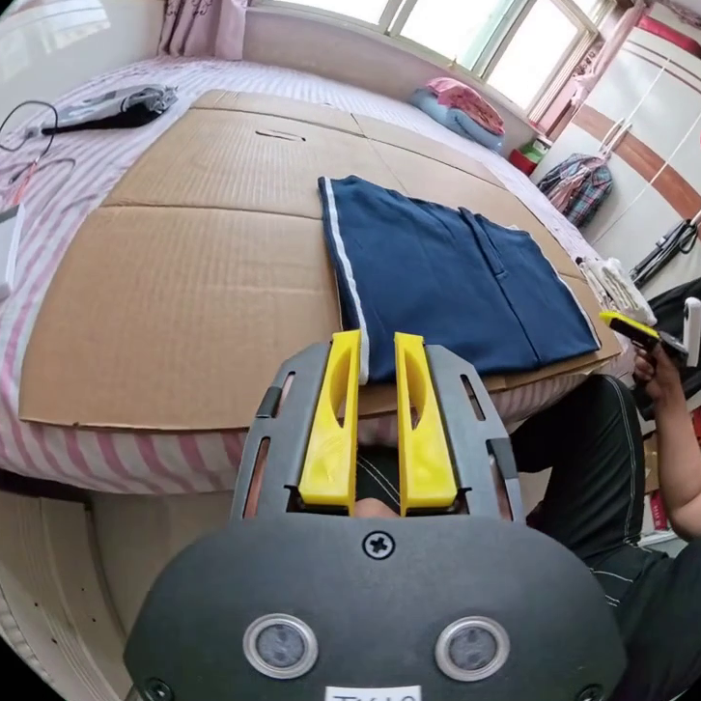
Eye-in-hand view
How far into the scene is the point at <611, 290>, counting from the camera in cm? Digits only.
=> 99.8
How far is the point at <281, 235> away from the point at <611, 290> in cm? Digits only.
=> 160.1
What's the camera's distance to the point at <504, 378> in cm? Digits only.
=> 46.6
